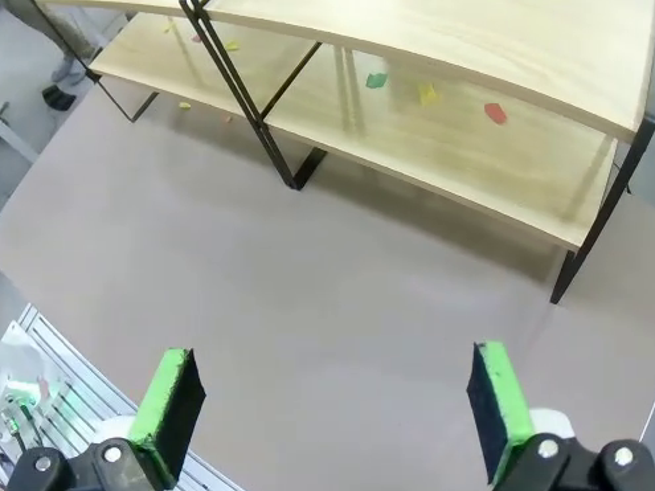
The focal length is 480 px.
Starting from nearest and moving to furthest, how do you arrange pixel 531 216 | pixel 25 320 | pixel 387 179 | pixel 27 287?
1. pixel 531 216
2. pixel 387 179
3. pixel 27 287
4. pixel 25 320

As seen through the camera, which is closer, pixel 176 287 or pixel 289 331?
pixel 289 331

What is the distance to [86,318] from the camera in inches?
28.13

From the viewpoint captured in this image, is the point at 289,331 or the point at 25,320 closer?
the point at 289,331

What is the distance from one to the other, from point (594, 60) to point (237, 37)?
1.713 feet

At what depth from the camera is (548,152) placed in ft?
1.524

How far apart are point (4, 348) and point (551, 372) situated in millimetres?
938

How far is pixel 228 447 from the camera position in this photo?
1.898 ft

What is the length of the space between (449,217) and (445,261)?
6.4 centimetres

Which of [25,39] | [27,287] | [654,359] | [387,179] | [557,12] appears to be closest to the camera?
[557,12]

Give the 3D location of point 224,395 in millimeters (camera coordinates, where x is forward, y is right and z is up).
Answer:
(610, -137, -200)

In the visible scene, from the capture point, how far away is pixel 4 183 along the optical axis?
2243mm

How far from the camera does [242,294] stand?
0.665m

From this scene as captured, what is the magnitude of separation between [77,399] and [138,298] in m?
0.310

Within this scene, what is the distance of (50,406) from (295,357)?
578 mm

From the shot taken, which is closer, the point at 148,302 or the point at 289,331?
the point at 289,331

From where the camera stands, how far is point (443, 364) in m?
0.560

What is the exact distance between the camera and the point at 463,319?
1.892 feet

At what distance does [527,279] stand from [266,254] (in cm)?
35.9

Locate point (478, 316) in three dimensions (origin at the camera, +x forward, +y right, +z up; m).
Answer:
(0.573, 0.188, -0.089)

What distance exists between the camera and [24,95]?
8.355 ft

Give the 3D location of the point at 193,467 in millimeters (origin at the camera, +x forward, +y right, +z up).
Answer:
(714, -219, -368)

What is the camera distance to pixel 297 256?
2.195ft
